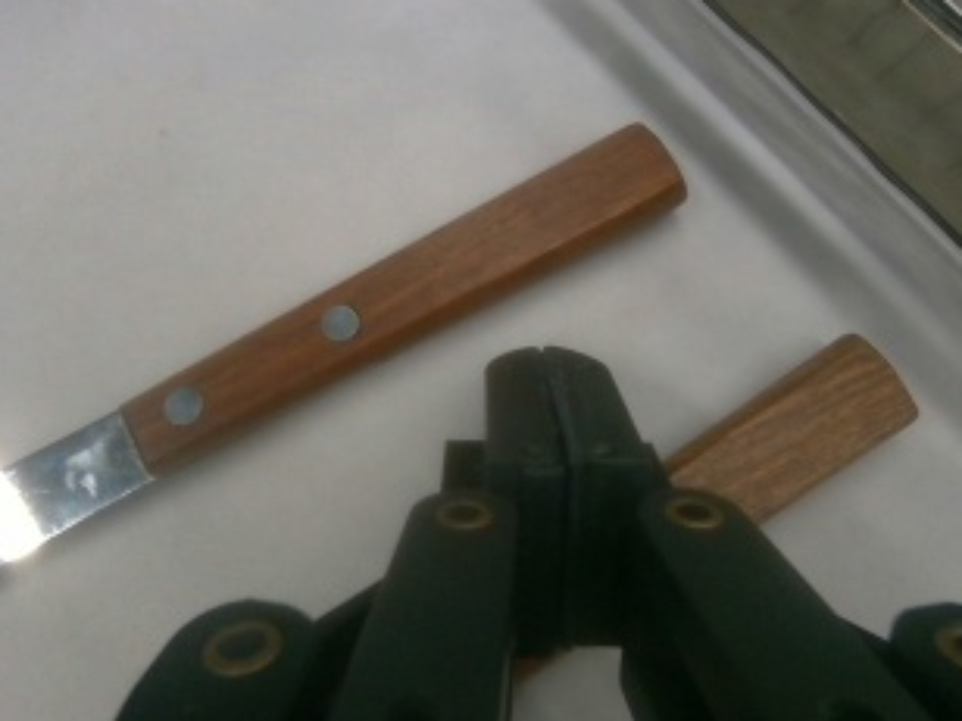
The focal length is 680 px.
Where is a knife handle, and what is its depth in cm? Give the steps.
Position in the image: (610, 188)
Edge pixels: (134, 436), (668, 157)
Size in the image = √((668 − 134)² + (436 − 157)²) = 602 px
Real size ≈ 9.7 cm
Distance from the camera = focal length × real size ÷ size in the image = 680 × 9.7 ÷ 602 = 11.0 cm
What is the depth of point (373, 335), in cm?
10.8
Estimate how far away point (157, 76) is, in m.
0.130
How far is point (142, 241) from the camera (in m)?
0.122
